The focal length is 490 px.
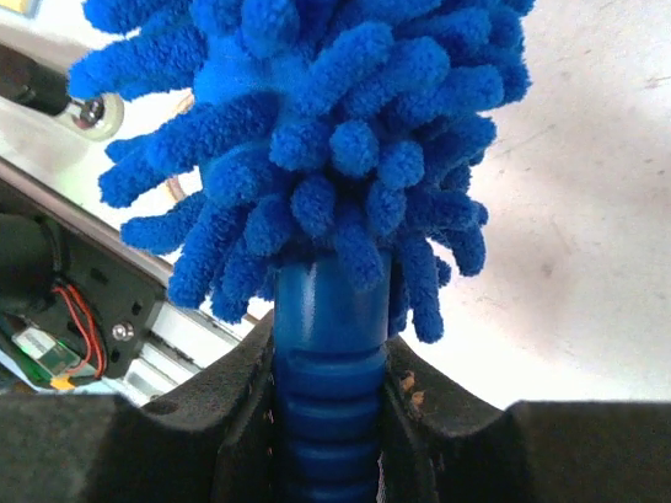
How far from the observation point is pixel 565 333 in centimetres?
24.2

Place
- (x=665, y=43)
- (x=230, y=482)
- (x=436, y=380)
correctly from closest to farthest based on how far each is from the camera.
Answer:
(x=230, y=482) → (x=436, y=380) → (x=665, y=43)

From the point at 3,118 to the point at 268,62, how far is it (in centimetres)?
35.8

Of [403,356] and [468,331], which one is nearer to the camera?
[403,356]

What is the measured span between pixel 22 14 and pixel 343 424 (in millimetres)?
382

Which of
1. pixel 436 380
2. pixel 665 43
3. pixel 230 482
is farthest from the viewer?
pixel 665 43

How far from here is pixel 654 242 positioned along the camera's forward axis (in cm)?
23.2

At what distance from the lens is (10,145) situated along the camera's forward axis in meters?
0.350

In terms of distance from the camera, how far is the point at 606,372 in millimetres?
236

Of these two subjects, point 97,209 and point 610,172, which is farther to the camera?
point 97,209

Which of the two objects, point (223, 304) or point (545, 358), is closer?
point (223, 304)

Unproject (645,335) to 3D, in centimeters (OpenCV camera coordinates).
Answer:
(14.9, 4.0, 23.2)

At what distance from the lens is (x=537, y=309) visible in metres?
0.246

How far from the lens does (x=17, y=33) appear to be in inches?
13.74

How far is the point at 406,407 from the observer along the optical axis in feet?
0.258

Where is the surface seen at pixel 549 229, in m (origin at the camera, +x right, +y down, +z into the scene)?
(0.108, -0.011, 0.246)

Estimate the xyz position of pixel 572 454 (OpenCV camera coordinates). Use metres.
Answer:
(0.016, 0.014, 0.032)

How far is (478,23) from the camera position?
8.6 cm

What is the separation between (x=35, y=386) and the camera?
0.328 meters

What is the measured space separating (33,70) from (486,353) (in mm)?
291

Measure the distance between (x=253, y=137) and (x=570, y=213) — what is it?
8.07 inches

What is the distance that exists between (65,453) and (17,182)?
382mm

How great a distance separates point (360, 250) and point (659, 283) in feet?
0.678
